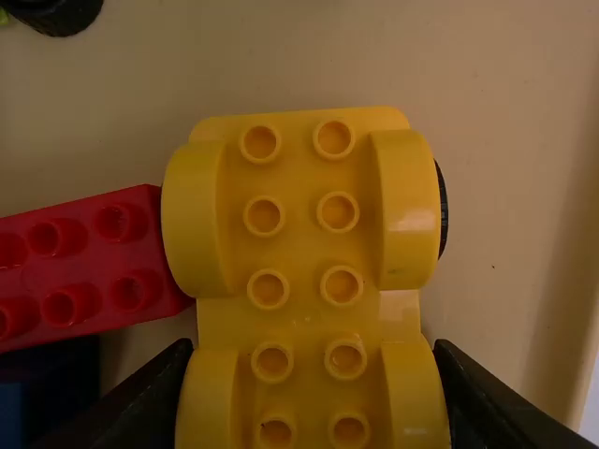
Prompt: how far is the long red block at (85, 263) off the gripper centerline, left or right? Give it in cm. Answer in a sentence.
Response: For the fingers to line up with the long red block at (85, 263), the hand should shift 5.2 centimetres to the left.

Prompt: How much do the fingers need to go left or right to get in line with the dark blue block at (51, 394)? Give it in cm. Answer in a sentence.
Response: Measured left/right from the fingertips, the dark blue block at (51, 394) sits 5.9 centimetres to the left.

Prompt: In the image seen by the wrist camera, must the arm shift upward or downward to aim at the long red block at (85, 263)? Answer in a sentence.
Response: The gripper, to aim squarely at the long red block at (85, 263), must move in the image up.

